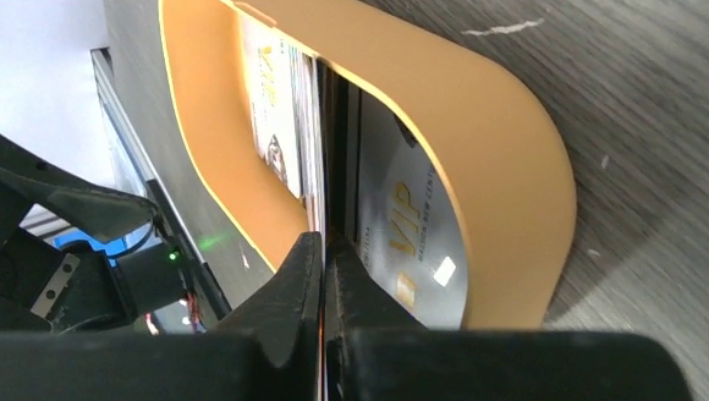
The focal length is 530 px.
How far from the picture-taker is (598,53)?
11.6 cm

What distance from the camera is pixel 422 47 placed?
133mm

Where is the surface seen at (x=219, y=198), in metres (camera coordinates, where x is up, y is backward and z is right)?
(0.001, -0.246, -0.064)

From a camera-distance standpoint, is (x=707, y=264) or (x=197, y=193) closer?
(x=707, y=264)

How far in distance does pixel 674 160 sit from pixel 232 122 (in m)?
0.197

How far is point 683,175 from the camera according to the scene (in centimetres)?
11.0

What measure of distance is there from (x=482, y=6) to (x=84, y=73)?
0.654 metres

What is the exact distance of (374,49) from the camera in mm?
127

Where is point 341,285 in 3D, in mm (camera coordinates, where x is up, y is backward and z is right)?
(-16, -101, -3)

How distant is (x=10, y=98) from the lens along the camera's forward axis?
621 millimetres

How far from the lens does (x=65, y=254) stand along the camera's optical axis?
0.342 meters

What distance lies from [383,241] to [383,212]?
0.037ft

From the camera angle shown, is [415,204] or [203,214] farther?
[203,214]

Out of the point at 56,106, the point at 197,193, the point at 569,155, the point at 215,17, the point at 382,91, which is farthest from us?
the point at 56,106

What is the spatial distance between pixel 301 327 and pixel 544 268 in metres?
0.071

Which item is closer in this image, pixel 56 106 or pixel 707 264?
pixel 707 264

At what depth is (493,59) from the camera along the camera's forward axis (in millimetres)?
139

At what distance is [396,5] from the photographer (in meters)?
0.163

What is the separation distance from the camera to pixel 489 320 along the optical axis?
0.404 ft

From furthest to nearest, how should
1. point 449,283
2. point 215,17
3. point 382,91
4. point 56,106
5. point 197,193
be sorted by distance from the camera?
point 56,106 > point 197,193 > point 215,17 > point 449,283 > point 382,91

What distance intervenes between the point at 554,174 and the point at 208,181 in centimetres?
17.3

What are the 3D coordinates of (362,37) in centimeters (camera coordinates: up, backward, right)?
(4.2, -13.4, 0.2)

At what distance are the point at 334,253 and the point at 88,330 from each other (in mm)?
412
